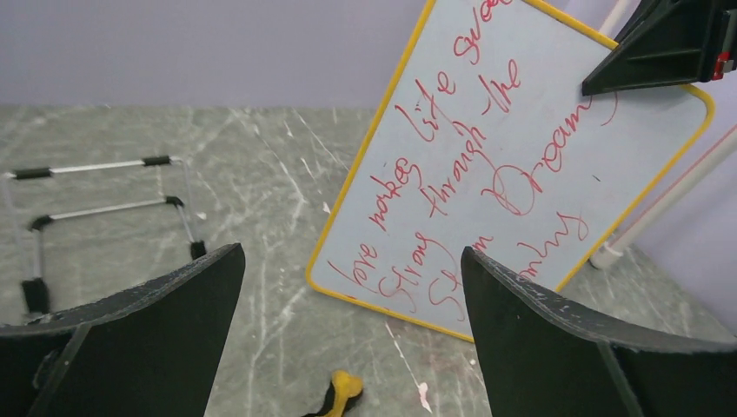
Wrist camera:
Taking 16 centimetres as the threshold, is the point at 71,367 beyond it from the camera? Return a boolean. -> False
